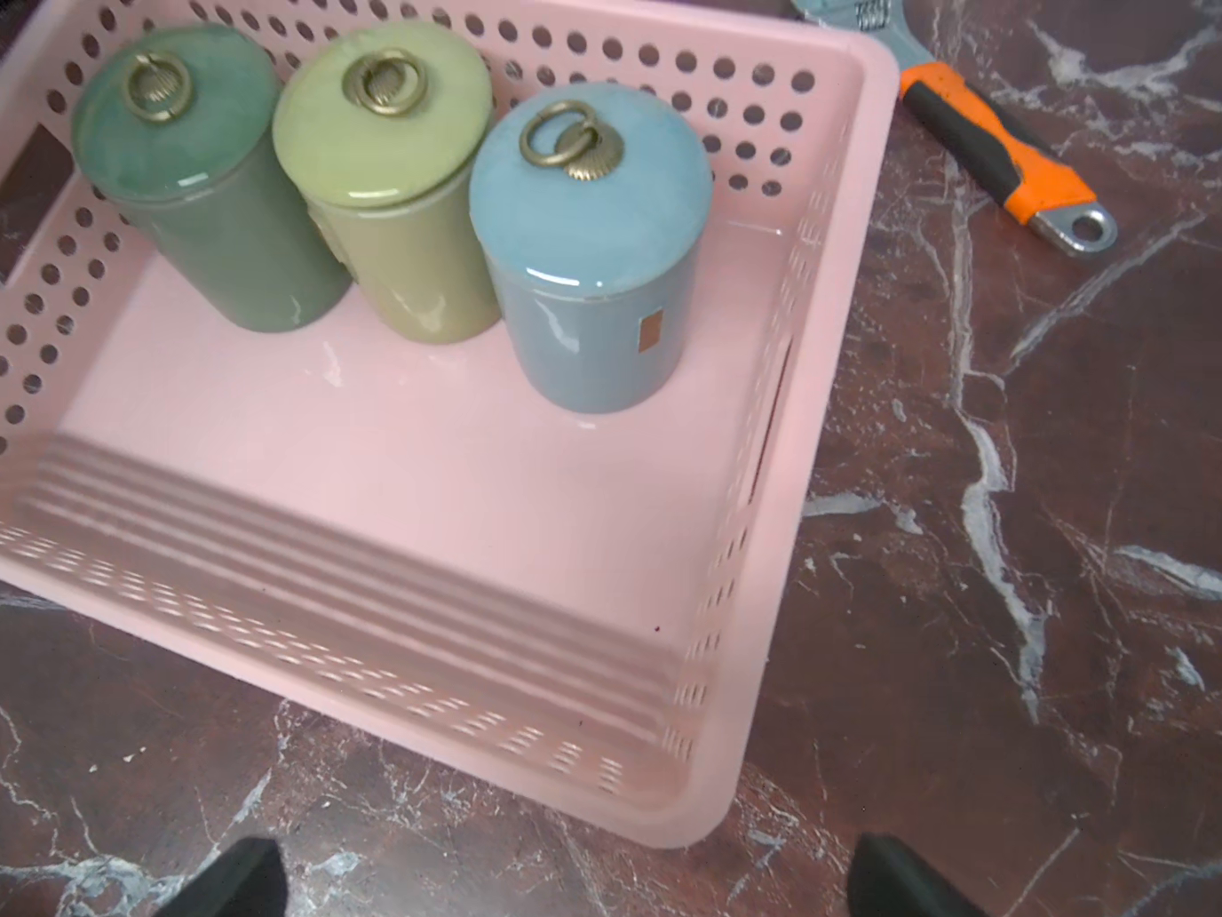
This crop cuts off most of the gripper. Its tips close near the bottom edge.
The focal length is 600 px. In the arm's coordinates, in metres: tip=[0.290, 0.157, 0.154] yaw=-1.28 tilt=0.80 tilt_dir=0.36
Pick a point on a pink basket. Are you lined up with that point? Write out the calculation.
Pink basket: pixel (416, 481)
Where the gripper would land if it went straight down: (581, 822)
Gap right in the picture ≈ -0.077 m
Gap up in the picture ≈ 0.121 m
Picture right, in the arm's axes = (cos(yaw), sin(yaw)) = (cos(-1.28), sin(-1.28)) = (0.287, -0.958)
Picture up, in the arm's axes = (-sin(yaw), cos(yaw)) = (0.958, 0.287)
Move = gap right × picture right + gap up × picture up = -0.077 × (0.287, -0.958) + 0.121 × (0.958, 0.287) = (0.094, 0.108) m
Goal = tip + move = (0.290, 0.157) + (0.094, 0.108) = (0.384, 0.265) m
Distance to move = √(0.094² + 0.108²) = 0.143 m
Lined up (within 0.02 m)? 0.143 ≥ 0.02, so no
